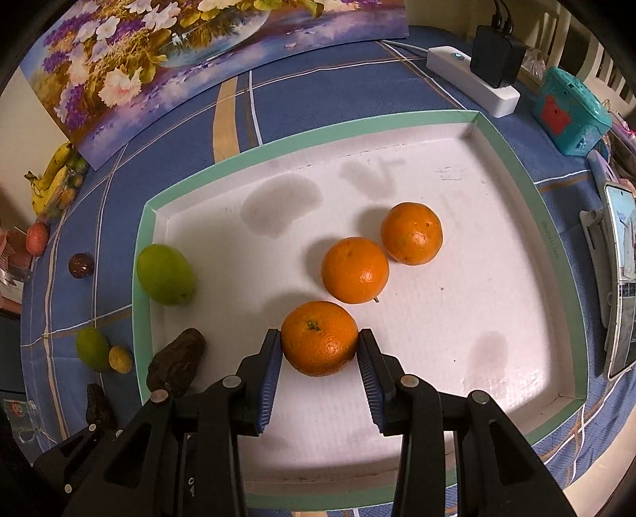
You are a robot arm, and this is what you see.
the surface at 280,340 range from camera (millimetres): 114
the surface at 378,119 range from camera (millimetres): 141
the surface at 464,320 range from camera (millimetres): 122
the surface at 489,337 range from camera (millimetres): 116
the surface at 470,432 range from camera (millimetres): 53
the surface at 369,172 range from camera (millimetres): 160
